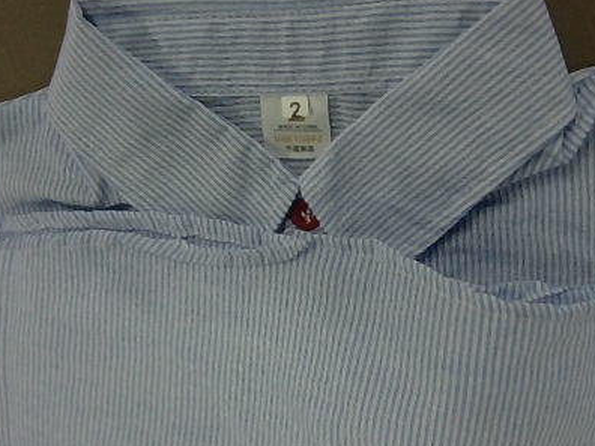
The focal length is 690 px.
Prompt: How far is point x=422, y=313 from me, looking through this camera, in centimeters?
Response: ~22.8 cm.

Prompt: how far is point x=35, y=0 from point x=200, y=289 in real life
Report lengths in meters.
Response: ~0.127 m.

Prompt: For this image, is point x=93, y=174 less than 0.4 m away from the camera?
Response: Yes.

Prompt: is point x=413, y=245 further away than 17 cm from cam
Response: Yes.

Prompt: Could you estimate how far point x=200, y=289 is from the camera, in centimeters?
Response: ~25.9 cm.

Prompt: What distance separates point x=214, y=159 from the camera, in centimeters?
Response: ~25.0 cm.

